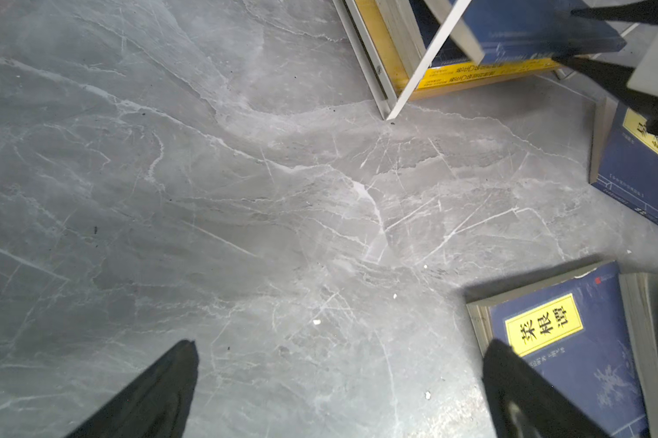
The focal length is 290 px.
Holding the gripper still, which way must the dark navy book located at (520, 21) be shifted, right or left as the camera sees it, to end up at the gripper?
left
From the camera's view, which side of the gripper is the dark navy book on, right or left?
right
